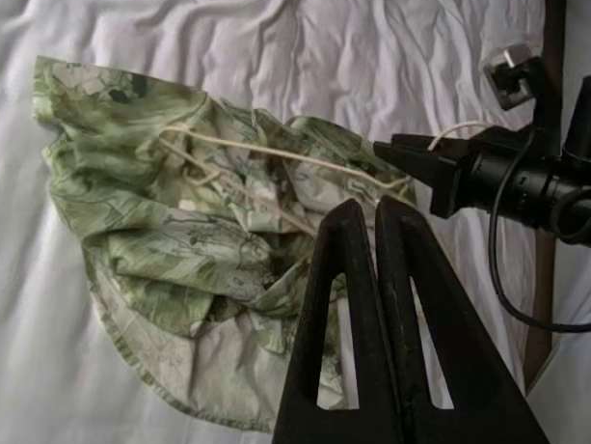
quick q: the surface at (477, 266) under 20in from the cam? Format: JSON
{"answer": false}
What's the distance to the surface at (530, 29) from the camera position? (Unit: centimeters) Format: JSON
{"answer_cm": 117.7}
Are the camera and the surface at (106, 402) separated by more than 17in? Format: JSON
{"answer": true}
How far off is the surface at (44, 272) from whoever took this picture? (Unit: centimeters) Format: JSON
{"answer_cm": 53.9}
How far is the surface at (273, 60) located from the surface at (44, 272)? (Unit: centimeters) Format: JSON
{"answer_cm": 37.1}
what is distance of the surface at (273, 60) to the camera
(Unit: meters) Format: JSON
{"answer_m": 0.752}
